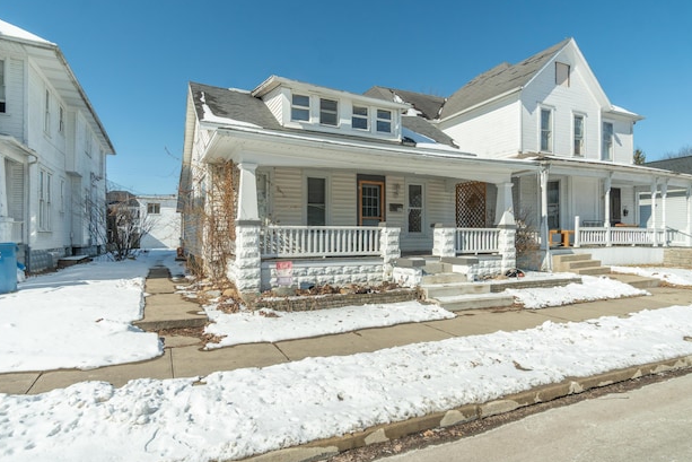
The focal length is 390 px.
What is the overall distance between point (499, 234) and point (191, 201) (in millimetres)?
10614

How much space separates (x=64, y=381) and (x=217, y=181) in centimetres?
627

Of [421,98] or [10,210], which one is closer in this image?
[10,210]

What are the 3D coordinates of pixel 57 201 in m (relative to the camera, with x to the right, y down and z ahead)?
(-10.30, -1.05, 14.00)

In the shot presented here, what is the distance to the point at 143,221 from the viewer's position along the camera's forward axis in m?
22.1

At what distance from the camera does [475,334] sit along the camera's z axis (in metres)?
6.09

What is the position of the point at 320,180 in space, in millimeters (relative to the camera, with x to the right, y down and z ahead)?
(-785, -1528, 11835)

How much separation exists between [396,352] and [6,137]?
10.5m

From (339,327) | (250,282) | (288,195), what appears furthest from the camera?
(288,195)

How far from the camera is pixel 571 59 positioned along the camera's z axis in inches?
641

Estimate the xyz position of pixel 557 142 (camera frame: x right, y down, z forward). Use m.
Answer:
(8.48, -3.54, 15.87)

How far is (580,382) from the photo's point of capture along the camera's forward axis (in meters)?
4.35

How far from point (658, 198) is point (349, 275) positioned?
21.6m

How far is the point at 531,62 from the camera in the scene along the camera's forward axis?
16429 mm

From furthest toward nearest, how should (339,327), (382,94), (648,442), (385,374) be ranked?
(382,94), (339,327), (385,374), (648,442)

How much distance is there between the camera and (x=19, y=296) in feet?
24.6

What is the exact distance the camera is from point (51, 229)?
43.4 feet

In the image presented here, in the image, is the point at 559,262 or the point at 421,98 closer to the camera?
the point at 559,262

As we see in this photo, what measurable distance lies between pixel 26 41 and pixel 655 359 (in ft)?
49.5

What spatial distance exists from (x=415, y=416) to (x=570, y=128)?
645 inches

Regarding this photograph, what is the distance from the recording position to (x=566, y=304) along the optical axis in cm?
861

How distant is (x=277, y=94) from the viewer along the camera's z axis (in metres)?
11.6

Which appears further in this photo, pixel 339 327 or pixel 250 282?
pixel 250 282
